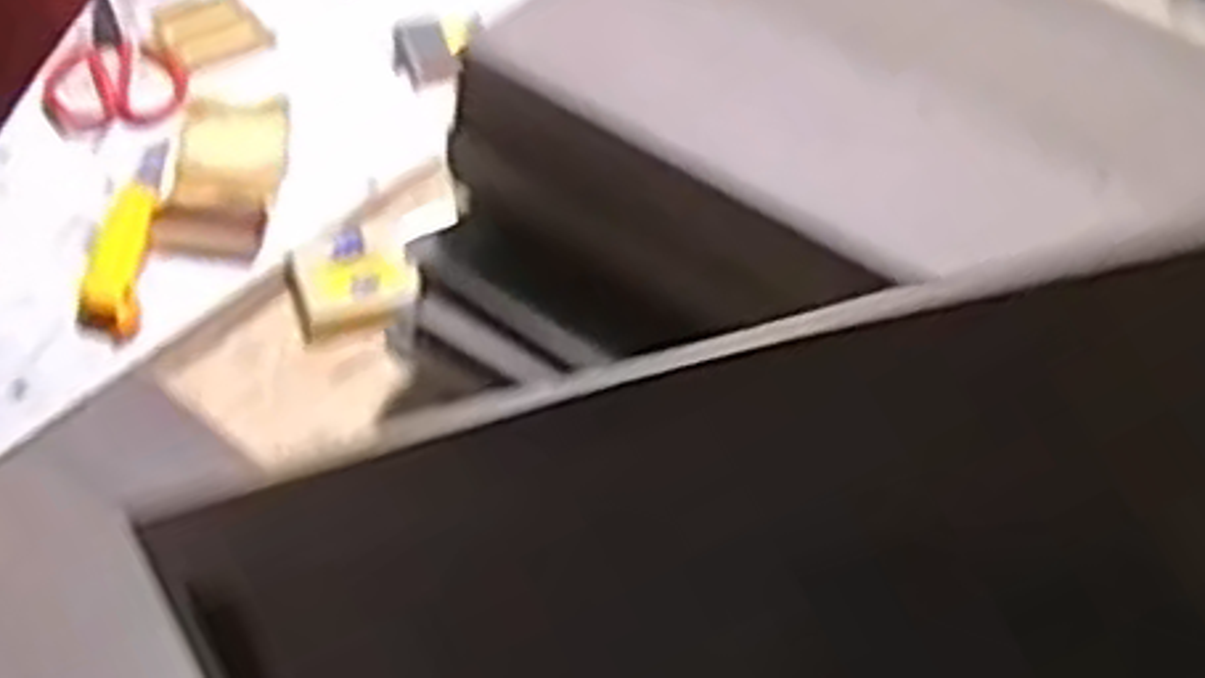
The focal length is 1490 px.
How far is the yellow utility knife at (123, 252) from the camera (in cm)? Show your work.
Opposite edges: (155, 142), (120, 342)
True size parallel to the image plane ≈ 13.0 cm
Size in pixels = √((155 − 120)² + (342 − 142)²) = 203 px
Distance = focal length × true size ÷ size in pixels = 1490 × 13.0 ÷ 203 = 95.4 cm
